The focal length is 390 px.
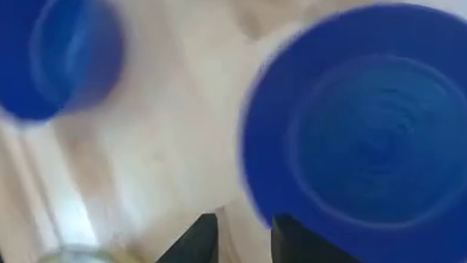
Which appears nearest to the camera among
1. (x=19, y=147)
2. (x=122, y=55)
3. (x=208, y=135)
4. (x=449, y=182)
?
(x=449, y=182)

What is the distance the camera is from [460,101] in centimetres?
19.4

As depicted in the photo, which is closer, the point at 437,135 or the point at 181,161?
the point at 437,135

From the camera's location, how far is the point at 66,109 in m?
0.25

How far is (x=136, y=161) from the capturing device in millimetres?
272

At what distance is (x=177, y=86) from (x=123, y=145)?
2.39 inches

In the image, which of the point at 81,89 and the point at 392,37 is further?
the point at 81,89

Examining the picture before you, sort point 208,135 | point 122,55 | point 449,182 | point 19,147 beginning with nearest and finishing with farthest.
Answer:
1. point 449,182
2. point 208,135
3. point 122,55
4. point 19,147

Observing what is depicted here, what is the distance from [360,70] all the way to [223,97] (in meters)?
0.08

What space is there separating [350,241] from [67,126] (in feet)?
0.73

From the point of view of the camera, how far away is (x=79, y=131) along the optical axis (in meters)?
0.29

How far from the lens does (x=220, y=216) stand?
24.6 centimetres

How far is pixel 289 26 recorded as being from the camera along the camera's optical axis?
0.746 ft

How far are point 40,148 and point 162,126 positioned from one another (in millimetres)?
125

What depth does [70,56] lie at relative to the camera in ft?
0.97

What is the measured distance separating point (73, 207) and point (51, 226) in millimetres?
33

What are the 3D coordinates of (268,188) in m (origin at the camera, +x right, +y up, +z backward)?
(0.019, -0.033, -0.222)

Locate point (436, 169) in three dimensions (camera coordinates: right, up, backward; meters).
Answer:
(0.100, -0.019, -0.198)

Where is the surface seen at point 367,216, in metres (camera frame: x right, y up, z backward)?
(0.071, -0.046, -0.210)

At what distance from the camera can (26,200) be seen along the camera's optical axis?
1.052 feet

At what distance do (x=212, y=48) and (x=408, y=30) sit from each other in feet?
0.36

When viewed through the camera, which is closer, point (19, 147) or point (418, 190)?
point (418, 190)

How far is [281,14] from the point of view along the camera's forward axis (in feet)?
0.75
